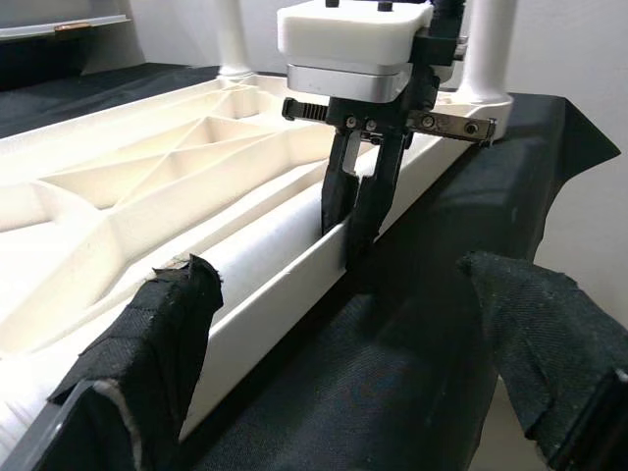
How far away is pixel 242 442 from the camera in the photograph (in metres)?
0.152

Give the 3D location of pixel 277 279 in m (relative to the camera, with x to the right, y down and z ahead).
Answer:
(-0.015, 0.017, 0.158)

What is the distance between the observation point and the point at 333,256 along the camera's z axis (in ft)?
0.685

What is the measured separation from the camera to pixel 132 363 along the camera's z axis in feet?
0.205

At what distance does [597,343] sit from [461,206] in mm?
245

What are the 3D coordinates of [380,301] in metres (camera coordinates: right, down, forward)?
(0.034, 0.035, 0.214)

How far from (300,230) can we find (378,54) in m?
0.096

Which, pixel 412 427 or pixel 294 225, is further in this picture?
pixel 294 225

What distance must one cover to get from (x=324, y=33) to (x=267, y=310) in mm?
104

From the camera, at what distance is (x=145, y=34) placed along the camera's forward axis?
0.887 metres

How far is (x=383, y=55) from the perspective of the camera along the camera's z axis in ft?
0.463

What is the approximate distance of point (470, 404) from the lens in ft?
0.597

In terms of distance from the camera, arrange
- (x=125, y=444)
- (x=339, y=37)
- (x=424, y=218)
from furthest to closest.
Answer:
(x=424, y=218) > (x=339, y=37) > (x=125, y=444)

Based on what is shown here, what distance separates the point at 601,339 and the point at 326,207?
6.32 inches

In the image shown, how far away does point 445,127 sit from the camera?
0.184m

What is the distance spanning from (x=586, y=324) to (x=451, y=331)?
13.5 cm

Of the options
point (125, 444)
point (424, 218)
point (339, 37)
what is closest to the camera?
point (125, 444)

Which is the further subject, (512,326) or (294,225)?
(294,225)

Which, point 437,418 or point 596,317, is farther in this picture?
point 437,418

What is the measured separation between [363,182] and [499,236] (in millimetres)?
116

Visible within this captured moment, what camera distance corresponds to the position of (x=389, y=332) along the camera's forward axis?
0.643 feet

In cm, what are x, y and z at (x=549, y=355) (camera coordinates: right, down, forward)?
(4.1, 2.1, 7.0)

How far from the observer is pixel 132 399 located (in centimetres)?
6.2
